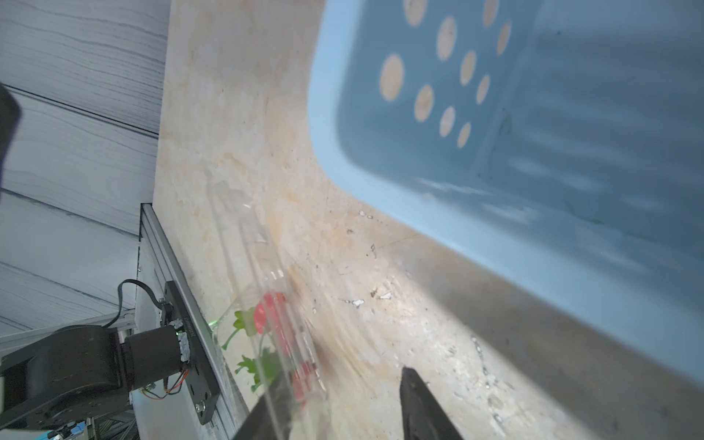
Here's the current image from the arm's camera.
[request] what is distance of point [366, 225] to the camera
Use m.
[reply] About 0.145 m from the camera.
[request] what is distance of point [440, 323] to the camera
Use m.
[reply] About 0.119 m from the camera.
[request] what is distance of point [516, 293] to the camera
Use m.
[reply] About 0.099 m from the camera.
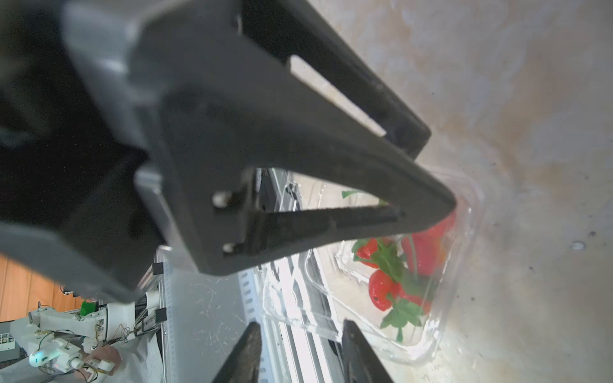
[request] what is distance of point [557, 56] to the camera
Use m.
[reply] About 0.109 m from the camera.
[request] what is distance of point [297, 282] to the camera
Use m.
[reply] About 0.227 m from the camera.
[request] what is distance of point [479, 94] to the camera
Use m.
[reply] About 0.130 m from the camera.
